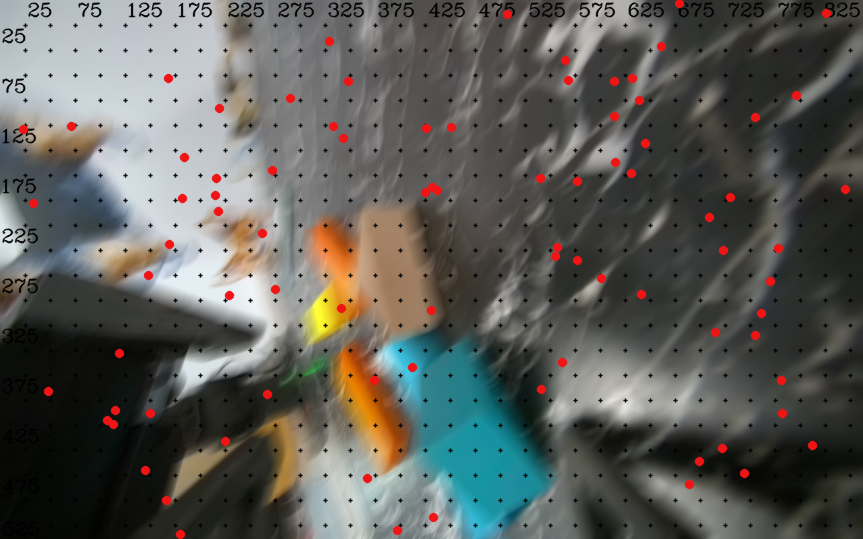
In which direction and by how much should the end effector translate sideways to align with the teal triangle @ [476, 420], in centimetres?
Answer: 1.7 cm right
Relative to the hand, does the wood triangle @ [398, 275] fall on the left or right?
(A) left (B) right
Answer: A
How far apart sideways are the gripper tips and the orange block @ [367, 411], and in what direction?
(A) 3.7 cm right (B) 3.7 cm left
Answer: B
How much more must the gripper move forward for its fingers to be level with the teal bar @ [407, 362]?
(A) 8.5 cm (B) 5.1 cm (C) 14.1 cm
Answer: B
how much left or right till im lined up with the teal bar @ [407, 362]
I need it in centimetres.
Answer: 0.7 cm left
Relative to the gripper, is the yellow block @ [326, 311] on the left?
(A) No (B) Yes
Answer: B
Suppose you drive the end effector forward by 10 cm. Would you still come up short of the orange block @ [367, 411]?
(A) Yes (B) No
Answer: B
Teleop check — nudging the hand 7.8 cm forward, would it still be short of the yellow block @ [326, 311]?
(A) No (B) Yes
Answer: B
